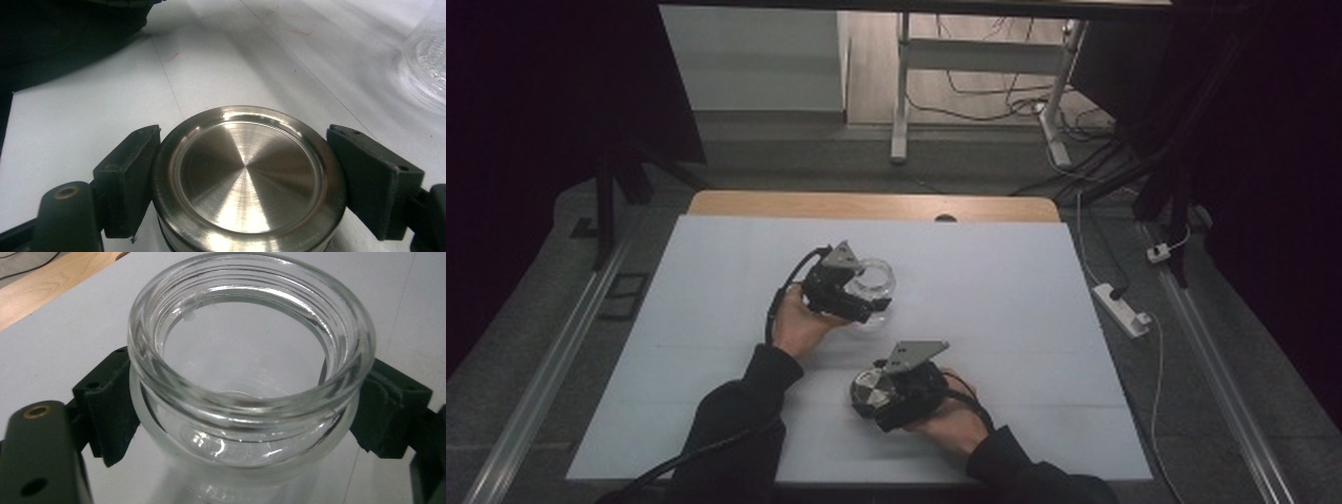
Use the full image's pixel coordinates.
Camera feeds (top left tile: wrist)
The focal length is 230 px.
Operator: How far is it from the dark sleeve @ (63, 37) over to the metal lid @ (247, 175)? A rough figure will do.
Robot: about 17 cm
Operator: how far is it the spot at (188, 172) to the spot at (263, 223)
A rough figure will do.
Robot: about 3 cm
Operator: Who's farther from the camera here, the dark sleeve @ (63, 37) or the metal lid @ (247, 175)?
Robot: the dark sleeve
